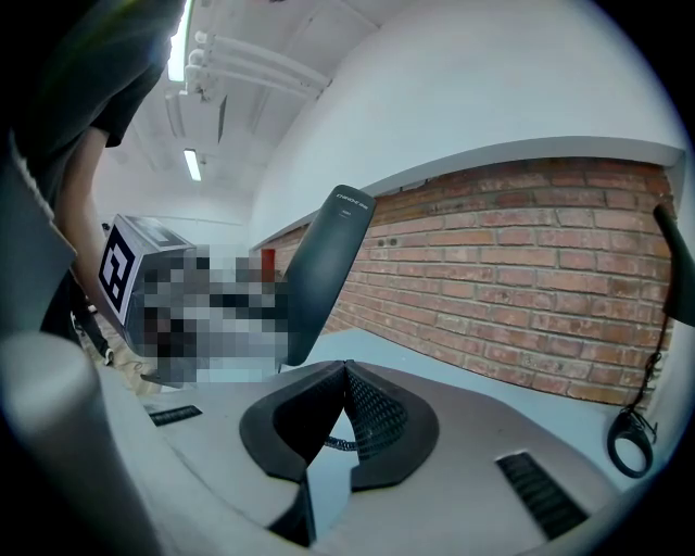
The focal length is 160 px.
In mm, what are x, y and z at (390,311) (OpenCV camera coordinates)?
(192, 142, 700)

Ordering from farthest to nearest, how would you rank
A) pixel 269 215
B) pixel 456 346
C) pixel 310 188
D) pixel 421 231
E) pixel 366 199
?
1. pixel 269 215
2. pixel 310 188
3. pixel 421 231
4. pixel 456 346
5. pixel 366 199

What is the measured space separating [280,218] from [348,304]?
1.23 metres

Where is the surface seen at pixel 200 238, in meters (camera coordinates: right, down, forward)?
(-3.816, -1.055, 3.405)

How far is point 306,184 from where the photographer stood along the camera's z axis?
110.8 cm

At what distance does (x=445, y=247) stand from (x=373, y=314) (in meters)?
0.44

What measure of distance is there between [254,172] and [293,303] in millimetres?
4162

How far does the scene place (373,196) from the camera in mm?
723

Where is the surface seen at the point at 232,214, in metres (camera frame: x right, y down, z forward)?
(-3.014, -1.708, 3.706)

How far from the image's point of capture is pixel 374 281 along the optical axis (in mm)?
780

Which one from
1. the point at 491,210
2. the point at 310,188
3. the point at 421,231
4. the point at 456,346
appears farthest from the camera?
the point at 310,188

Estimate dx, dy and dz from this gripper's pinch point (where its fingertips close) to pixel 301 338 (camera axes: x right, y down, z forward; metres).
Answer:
(-0.028, -0.007, 0.015)

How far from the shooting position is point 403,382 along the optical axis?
0.07 metres

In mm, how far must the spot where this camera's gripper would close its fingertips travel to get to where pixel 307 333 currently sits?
30

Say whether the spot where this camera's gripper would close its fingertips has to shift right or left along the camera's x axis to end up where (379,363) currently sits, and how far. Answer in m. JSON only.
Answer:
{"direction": "right", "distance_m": 0.119}

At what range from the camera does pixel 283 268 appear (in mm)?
1877

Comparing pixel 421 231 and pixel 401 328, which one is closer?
pixel 421 231

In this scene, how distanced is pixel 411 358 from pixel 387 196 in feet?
2.30

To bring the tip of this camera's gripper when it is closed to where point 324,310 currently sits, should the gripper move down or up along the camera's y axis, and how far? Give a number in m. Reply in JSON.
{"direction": "up", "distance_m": 0.029}

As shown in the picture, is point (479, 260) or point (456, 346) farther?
point (456, 346)

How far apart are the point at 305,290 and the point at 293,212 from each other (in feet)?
4.44

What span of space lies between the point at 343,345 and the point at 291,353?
56.1 centimetres

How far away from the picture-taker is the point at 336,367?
99mm

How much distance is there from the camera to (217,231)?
3605 mm

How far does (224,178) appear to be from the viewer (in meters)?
2.99

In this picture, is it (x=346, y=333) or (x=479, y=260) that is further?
(x=346, y=333)

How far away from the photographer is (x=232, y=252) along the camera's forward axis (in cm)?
387.2
